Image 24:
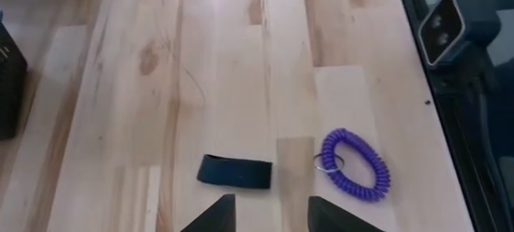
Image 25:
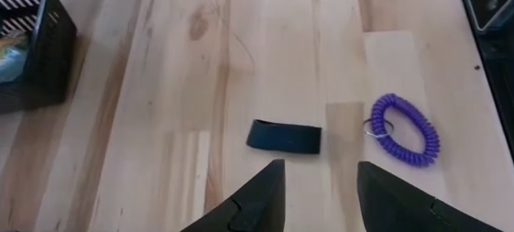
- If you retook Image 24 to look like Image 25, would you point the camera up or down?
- down
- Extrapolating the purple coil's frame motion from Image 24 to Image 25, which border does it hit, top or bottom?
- top
